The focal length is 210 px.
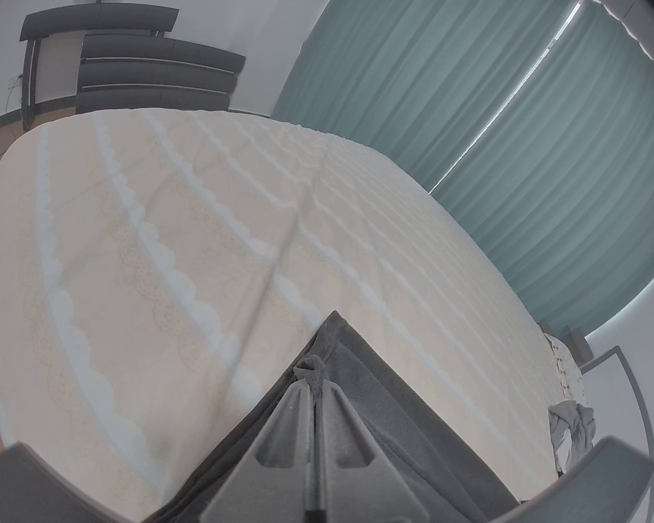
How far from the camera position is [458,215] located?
135.9cm

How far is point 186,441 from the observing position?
2.79 inches

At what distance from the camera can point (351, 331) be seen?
17.2 centimetres

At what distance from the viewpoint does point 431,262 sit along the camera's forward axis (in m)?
0.401

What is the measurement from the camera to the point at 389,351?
18.8 cm

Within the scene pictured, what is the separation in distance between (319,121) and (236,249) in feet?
6.434

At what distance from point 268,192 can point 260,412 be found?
0.226m

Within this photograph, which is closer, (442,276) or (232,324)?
(232,324)

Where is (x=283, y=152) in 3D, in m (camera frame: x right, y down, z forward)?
(-0.076, -0.196, 0.355)

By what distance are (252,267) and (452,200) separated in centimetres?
157.8

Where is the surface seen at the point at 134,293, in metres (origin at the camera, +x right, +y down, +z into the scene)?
(-0.118, 0.018, 0.100)

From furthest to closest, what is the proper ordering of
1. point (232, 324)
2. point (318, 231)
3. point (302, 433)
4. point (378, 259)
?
point (378, 259), point (318, 231), point (232, 324), point (302, 433)

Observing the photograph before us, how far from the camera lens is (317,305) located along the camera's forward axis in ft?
0.587

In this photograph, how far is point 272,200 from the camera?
0.790ft

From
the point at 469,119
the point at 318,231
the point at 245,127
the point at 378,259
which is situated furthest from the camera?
the point at 469,119

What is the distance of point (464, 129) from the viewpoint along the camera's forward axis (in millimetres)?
1151

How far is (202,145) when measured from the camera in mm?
241

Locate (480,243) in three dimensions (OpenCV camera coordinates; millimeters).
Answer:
(1088, -144, 1326)

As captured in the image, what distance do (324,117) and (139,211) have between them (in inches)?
76.94

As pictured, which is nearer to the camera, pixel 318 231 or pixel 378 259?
pixel 318 231

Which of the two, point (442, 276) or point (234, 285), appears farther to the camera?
point (442, 276)

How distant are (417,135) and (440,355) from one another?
5.194 ft

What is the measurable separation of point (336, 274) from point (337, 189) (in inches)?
8.24
